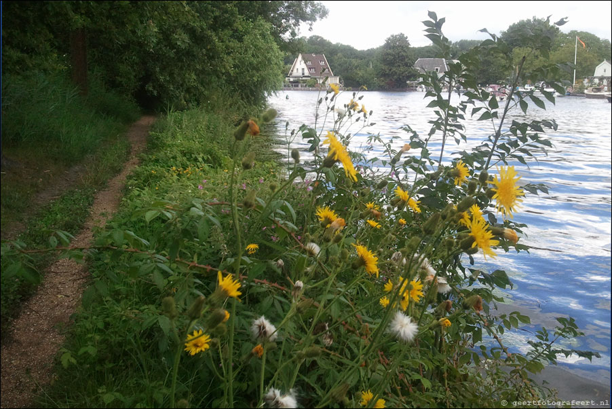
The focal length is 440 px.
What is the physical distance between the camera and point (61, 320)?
1.38 m

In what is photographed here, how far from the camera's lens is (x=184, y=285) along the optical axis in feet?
3.44

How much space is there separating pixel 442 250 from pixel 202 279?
79 cm

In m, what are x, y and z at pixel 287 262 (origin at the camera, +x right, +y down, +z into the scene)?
(-0.07, 0.20, 1.54)

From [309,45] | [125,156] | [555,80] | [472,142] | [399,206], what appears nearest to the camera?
[399,206]

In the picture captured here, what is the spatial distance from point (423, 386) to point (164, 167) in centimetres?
277

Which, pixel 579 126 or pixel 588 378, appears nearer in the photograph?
pixel 588 378

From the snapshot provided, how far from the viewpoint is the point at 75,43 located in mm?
1541

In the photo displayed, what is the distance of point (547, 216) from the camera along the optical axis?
3.61m

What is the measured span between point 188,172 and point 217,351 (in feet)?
7.75

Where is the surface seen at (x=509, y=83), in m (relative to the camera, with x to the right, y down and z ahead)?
(0.95, -0.56, 2.06)

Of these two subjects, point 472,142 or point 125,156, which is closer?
point 125,156

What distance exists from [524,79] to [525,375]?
1220 mm

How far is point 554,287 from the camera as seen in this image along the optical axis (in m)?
2.51

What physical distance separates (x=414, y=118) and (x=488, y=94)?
177 inches

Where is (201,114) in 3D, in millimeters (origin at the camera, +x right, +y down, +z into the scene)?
(-1033, -886, 4352)

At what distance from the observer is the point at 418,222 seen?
191 cm

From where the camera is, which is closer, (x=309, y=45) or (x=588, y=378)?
(x=588, y=378)

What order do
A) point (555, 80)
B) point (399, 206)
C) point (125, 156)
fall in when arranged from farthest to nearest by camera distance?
point (125, 156) > point (555, 80) > point (399, 206)

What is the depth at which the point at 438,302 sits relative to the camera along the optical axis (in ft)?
5.27

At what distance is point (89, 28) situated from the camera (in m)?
1.32

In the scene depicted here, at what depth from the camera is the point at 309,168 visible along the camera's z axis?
8.07 feet

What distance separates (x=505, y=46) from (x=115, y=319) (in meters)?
1.76
